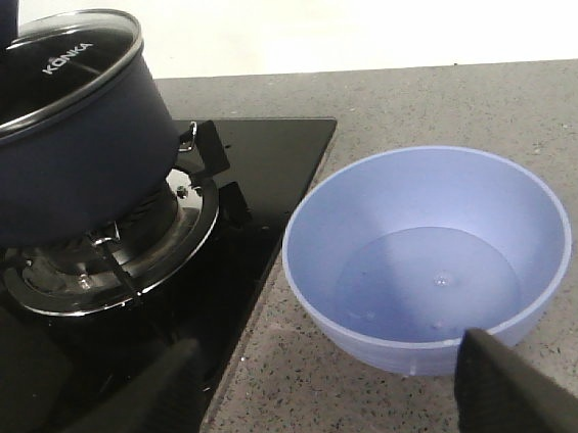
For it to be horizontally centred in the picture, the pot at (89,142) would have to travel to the right.
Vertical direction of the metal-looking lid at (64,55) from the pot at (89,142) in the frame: up
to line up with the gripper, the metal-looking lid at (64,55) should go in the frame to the right.
